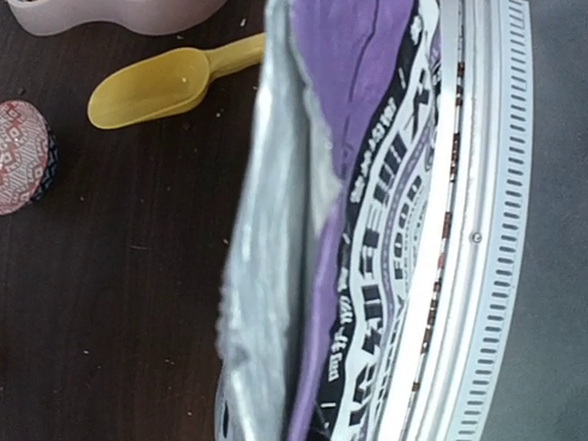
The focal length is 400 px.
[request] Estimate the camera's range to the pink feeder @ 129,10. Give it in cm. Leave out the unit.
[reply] 34.7
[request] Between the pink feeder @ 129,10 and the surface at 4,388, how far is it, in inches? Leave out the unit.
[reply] 18.1
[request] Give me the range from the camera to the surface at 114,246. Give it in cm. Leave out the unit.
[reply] 37.3
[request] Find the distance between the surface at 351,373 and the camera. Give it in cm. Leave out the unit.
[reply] 12.3
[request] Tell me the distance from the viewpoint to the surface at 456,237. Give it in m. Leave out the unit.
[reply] 0.357
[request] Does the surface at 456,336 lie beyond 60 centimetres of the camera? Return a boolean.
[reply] false
